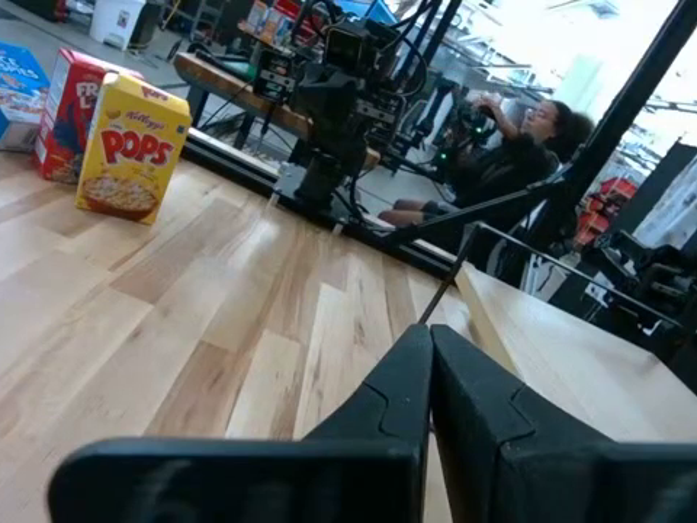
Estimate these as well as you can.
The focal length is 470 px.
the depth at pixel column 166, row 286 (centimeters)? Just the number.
43

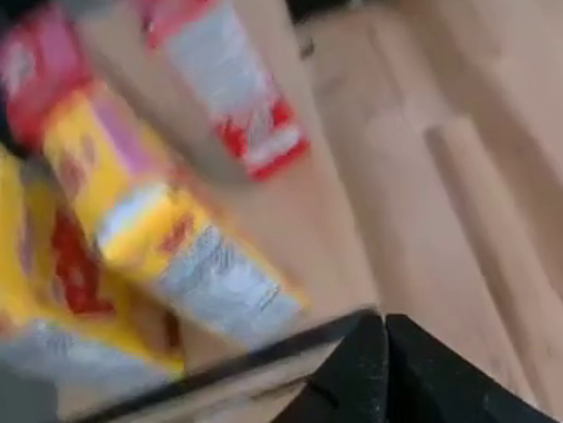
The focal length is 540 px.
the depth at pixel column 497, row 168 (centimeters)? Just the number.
45

